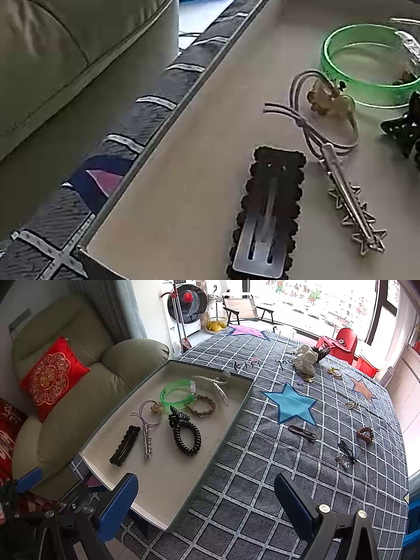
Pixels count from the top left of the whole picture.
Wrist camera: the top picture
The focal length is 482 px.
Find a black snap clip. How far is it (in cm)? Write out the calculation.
Pixel: (265, 219)
Edge pixels: (239, 212), (298, 222)
Apparent size = sqrt((298 - 239)^2 + (222 - 212)^2) = 60 px
True size: about 2.9 cm
Distance = focal length * true size / apparent size = 482 * 2.9 / 60 = 23.3 cm
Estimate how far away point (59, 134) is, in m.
0.572
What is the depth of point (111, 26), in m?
0.543
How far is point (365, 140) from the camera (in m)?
0.260
